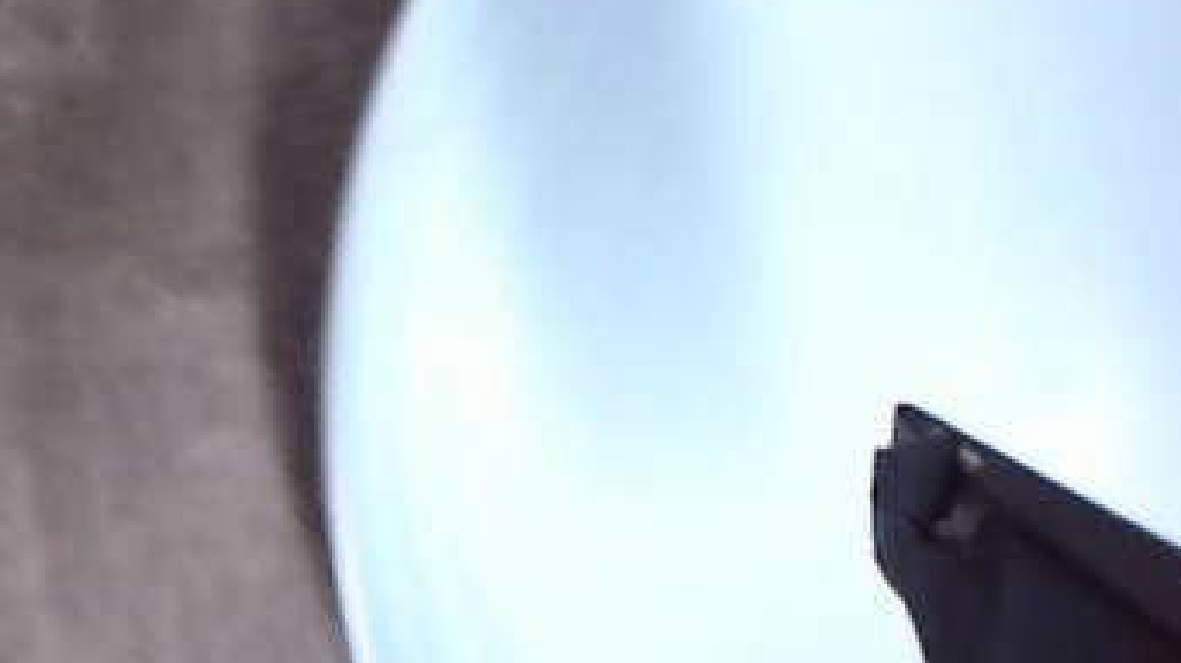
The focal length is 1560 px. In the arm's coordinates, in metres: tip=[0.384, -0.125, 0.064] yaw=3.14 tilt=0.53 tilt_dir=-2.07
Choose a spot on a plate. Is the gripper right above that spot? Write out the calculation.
Plate: at (930, 184)
Going straight down, the gripper lands at: (284, 422)
Gap right in the picture ≈ 0.084 m
Gap up in the picture ≈ 0.028 m
Picture right, in the arm's axes = (cos(yaw), sin(yaw)) = (cos(3.14), sin(3.14)) = (-1.000, 0.002)
Picture up, in the arm's axes = (-sin(yaw), cos(yaw)) = (-0.002, -1.000)
Move = gap right * picture right + gap up * picture up = 0.084 * (-1.000, 0.002) + 0.028 * (-0.002, -1.000) = (-0.084, -0.028) m
New position = tip + move = (0.384, -0.125) + (-0.084, -0.028) = (0.300, -0.153) m
Length of the move = sqrt((-0.084)^2 + (-0.028)^2) = 0.089 m
Lined up (within 0.02 m)? 0.089 >= 0.02, so no
